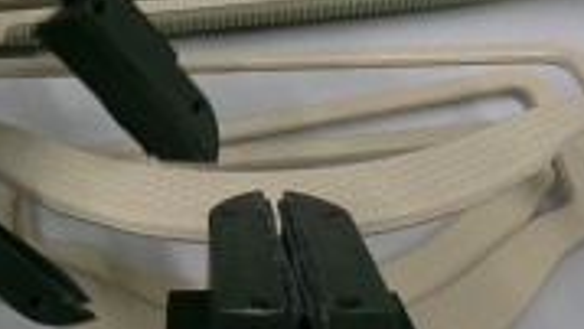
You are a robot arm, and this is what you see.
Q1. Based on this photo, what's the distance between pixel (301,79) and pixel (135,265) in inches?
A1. 2.9 in.

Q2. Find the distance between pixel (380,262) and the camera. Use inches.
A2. 7.1 in.

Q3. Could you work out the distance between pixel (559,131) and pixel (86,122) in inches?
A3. 5.0 in.

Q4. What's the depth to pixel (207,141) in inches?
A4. 5.6 in.

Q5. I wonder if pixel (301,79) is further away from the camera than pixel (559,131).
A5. Yep.

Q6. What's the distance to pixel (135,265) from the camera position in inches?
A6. 7.0 in.

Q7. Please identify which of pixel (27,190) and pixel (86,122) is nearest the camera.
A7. Pixel (27,190).

